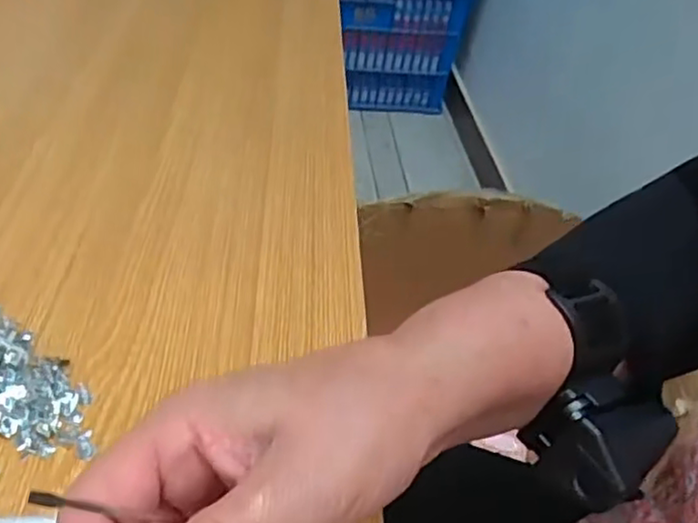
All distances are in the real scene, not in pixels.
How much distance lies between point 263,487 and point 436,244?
38.90 inches

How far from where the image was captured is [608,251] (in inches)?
13.05

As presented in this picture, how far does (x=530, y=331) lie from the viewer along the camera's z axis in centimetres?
25.7

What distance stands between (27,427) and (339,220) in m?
0.26

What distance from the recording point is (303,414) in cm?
19.1

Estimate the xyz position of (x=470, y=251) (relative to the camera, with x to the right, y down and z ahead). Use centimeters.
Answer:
(19.7, -1.2, 116.6)

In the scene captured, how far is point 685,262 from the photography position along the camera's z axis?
1.051ft

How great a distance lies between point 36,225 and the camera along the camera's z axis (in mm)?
421

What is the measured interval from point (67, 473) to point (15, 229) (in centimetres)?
20.1

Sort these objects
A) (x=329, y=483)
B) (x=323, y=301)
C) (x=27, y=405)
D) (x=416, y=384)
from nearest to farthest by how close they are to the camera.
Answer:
(x=329, y=483) → (x=416, y=384) → (x=27, y=405) → (x=323, y=301)

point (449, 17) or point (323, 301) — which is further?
point (449, 17)

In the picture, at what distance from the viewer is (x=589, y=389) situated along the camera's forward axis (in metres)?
0.28

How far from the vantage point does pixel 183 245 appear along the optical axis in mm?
424

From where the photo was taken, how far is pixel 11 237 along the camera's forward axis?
1.329 ft

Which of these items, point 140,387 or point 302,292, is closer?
point 140,387

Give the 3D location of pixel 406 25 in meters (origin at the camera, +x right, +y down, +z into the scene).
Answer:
(0.152, -0.676, 2.062)

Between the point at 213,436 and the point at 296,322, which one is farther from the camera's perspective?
the point at 296,322

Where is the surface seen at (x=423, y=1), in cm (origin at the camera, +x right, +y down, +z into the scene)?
(19.1, -71.9, 200.3)

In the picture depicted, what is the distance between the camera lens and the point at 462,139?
2.42 meters

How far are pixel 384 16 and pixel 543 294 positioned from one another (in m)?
1.87

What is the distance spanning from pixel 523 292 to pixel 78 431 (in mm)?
212

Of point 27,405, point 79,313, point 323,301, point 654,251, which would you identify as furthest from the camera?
point 323,301

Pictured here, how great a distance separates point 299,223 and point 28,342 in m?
0.20
